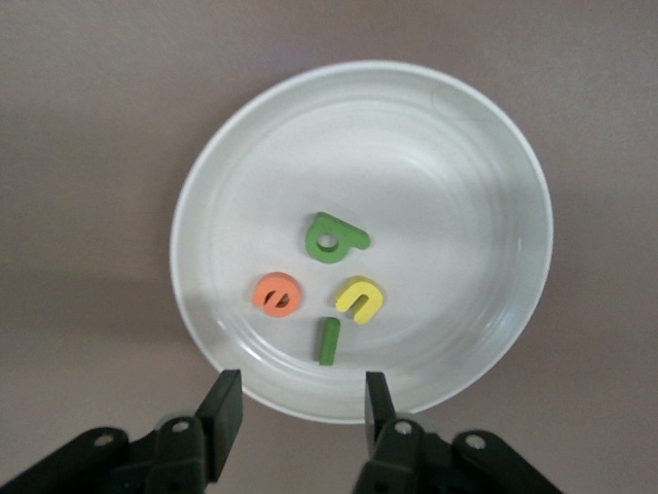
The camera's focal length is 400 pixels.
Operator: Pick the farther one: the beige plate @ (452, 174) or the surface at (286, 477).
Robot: The surface at (286, 477)
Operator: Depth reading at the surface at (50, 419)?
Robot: Approx. 9.8 inches
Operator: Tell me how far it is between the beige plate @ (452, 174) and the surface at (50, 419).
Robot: Approx. 11.3 inches
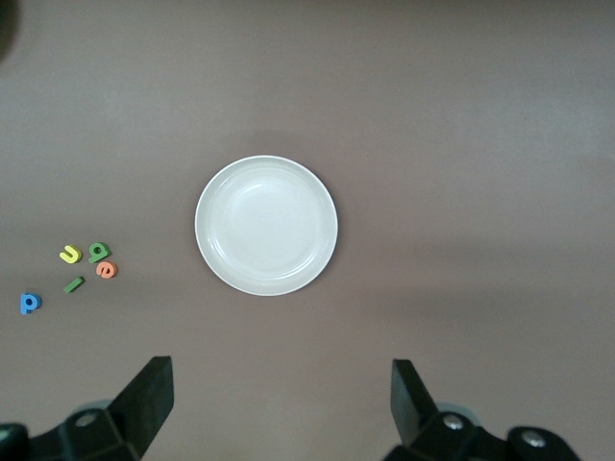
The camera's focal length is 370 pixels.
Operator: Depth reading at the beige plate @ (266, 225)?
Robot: Approx. 21.2 inches
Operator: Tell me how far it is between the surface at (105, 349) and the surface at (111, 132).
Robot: Approx. 13.2 inches
